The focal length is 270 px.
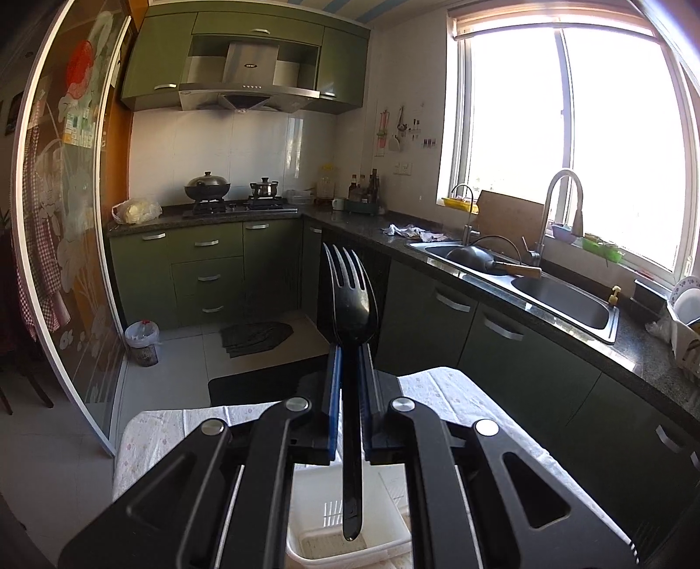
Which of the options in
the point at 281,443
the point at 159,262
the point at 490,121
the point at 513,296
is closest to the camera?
the point at 281,443

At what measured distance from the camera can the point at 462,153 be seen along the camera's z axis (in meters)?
1.359

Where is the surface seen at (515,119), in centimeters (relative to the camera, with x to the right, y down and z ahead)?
(87.8, -87.6, 100.2)

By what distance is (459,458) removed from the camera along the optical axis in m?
0.063

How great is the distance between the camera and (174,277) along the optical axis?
4.626ft

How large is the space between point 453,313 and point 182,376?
142.4 cm

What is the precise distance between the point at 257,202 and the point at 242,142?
578 mm

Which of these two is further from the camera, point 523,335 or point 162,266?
point 162,266

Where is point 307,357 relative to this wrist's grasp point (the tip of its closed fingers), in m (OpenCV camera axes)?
(-0.245, 0.399, 1.471)

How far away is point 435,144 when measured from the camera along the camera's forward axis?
1379 mm

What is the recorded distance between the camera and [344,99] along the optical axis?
167.0cm

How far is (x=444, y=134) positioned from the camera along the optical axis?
130.8cm

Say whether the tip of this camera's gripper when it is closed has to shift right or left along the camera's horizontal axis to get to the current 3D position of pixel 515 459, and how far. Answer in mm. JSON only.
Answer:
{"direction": "right", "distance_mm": 47}

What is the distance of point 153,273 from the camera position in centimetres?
132.4

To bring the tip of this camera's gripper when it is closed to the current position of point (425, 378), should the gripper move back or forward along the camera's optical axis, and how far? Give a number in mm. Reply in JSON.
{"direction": "forward", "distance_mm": 324}

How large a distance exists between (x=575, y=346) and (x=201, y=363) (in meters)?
1.727

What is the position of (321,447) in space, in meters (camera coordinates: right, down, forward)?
(-0.007, 0.044, 0.064)

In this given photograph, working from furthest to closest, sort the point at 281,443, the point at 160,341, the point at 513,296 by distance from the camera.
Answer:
the point at 160,341, the point at 513,296, the point at 281,443

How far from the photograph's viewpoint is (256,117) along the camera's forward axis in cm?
175.4

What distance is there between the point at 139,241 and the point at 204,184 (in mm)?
544

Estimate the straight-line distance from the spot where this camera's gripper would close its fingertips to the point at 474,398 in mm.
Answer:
383

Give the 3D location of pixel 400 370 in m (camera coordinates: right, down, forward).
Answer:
(0.215, 0.342, 1.048)

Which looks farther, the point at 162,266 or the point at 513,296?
the point at 162,266

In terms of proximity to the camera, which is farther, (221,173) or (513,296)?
(221,173)

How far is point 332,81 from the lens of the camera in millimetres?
1559

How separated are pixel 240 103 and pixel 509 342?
6.663 ft

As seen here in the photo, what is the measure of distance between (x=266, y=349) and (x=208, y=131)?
65.93 inches
